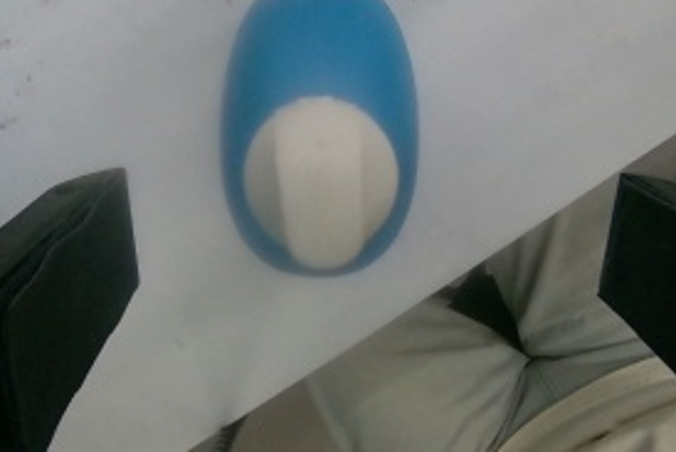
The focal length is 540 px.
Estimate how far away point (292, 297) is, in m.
0.316
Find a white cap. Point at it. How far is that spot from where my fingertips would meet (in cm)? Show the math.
Where the fingertips would meet: pixel (359, 191), depth ≈ 11.4 cm
White cap: pixel (321, 161), depth ≈ 10.4 cm
Forward = object depth - fingertip depth = 10.4 - 11.4 = -1.0 cm
Right of the fingertips ≈ -0.8 cm
Down from the fingertips ≈ -0.6 cm
Straight-line distance = √(forward² + right² + down²) = √((-1.0)² + (-0.8)² + (-0.6)²) = 1.4 cm
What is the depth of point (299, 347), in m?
0.321
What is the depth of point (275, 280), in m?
0.314
